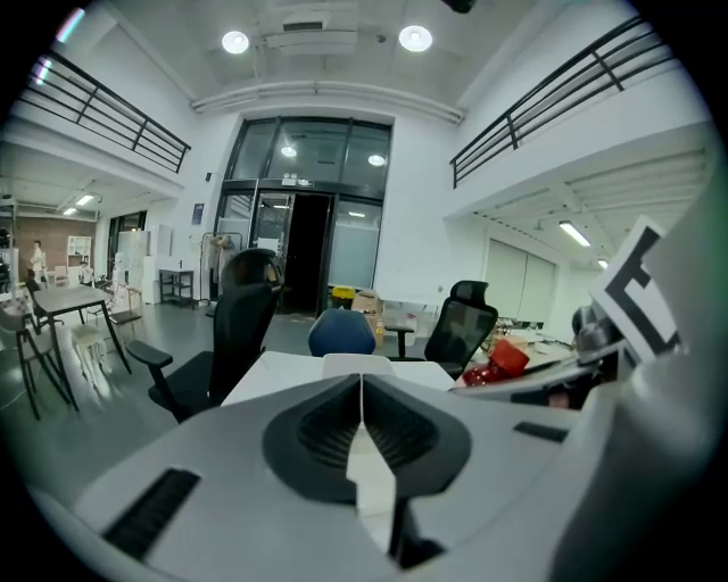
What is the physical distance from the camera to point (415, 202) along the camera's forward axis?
9.711ft

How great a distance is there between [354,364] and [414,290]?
291.7cm

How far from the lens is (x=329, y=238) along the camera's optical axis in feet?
10.29

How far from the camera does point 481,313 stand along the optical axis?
93.0 cm

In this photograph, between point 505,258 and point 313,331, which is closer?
point 313,331

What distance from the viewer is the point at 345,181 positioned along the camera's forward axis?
120.87 inches

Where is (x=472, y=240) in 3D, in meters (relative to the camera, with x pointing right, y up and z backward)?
(2.275, 1.076, -3.134)

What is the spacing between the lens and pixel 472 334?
0.94 meters

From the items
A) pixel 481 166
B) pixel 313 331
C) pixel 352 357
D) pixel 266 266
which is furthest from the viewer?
pixel 481 166

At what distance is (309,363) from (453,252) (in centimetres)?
340.6

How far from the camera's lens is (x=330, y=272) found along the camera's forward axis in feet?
10.80

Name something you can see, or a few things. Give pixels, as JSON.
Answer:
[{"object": "bottle", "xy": [501, 362]}]

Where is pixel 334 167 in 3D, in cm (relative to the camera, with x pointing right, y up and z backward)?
(-56.2, 253.2, -302.1)

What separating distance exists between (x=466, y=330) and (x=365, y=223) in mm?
2824

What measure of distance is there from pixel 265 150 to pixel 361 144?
2074 mm

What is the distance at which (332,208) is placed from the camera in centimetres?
307.3

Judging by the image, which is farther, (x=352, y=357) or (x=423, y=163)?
(x=423, y=163)

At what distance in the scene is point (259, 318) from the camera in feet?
2.32
